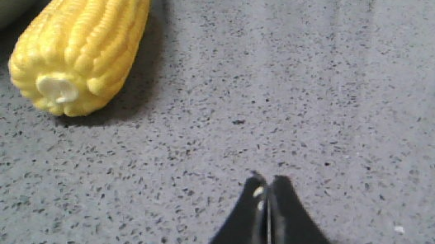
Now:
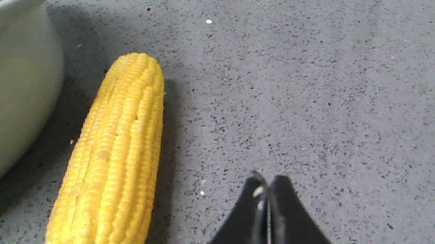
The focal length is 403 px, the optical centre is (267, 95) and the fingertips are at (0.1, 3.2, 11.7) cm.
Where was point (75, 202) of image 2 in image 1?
[47, 19]
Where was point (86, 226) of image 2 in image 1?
[56, 34]
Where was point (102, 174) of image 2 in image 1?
[79, 4]
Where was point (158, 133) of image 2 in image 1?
[143, 5]
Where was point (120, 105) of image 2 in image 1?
out of view
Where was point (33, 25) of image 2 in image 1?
out of view
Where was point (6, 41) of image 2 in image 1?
out of view
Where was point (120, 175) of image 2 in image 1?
[99, 8]
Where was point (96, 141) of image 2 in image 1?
out of view
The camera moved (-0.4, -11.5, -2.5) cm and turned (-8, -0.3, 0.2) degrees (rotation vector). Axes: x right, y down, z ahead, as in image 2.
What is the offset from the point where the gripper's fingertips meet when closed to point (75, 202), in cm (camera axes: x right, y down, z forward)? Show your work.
Same point in image 1: (47, 19)
Lens distortion: small
Without the rotation = (47, 19) rotated by (8, 0.3, -0.2) degrees = (41, -40)
Disparity in y = -40 - 202 = -242 px
Pixels from centre = -40 - 95 = -135 px
Depth = (focal length * move down - pixels from centre * move ahead) / disparity = (403 * (-11.5) - (-135) * (-2.5)) / (-242) = (-4634.5 - 337.5) / (-242) = -4972 / (-242) = 20.5 cm
Right of the camera ≈ -9.6 cm
Down from the camera ≈ 5.4 cm
From the fingertips = (right, down, depth) - fingertips = (-9.6, 5.4, 20.5) - (0.1, 3.2, 11.7) = (-9.7, 2.2, 8.8) cm
If I closed now, would that point be between the fingertips? no
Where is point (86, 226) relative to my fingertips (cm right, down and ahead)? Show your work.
Same point in image 1: (56, 34)
Lens distortion: small
Without the rotation = (56, 34) rotated by (8, 0.3, -0.2) degrees = (52, -24)
Disparity in y = -24 - 226 = -250 px
Pixels from centre = -24 - 95 = -119 px
Depth = (focal length * move down - pixels from centre * move ahead) / disparity = (403 * (-11.5) - (-119) * (-2.5)) / (-250) = (-4634.5 - 297.5) / (-250) = -4932 / (-250) = 19.7 cm
Right of the camera = (x - centre x) * depth / focal length = (86 - 267) * 19.7 / 403 = -8.8 cm
Down from the camera = (y - centre y) * depth / focal length = (226 - 95) * 19.7 / 403 = 6.4 cm
From the fingertips = (right, down, depth) - fingertips = (-8.8, 6.4, 19.7) - (0.1, 3.2, 11.7) = (-8.9, 3.2, 8.0) cm
If I closed now, would that point be between the fingertips? no
